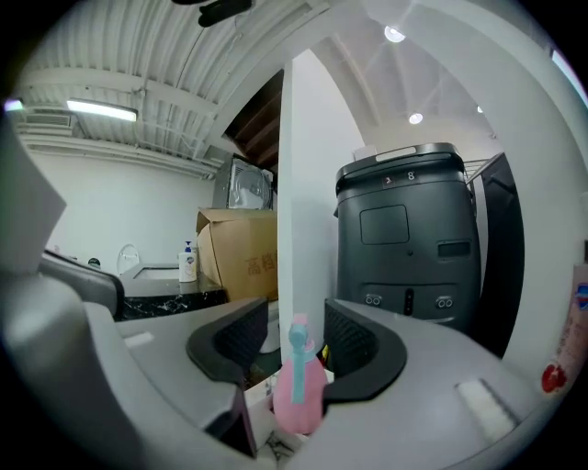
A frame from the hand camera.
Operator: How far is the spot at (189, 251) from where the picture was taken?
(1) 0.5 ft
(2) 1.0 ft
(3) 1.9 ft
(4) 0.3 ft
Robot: 3
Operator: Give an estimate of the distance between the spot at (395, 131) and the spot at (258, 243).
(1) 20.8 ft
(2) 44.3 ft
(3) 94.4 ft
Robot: 1
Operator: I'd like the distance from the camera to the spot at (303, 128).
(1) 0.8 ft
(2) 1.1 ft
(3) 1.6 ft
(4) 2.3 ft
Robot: 4
